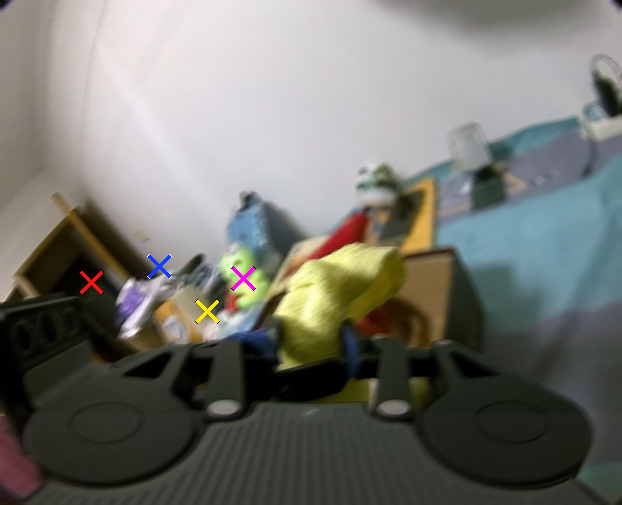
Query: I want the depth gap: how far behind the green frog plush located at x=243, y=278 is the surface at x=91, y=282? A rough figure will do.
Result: Roughly 2.13 meters
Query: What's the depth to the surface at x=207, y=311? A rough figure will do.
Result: Roughly 0.88 meters
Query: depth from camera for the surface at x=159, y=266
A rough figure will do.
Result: Roughly 1.78 meters
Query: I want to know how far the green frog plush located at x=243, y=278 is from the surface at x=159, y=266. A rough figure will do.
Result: Roughly 1.29 meters
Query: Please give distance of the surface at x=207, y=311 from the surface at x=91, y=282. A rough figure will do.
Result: Roughly 3.23 meters
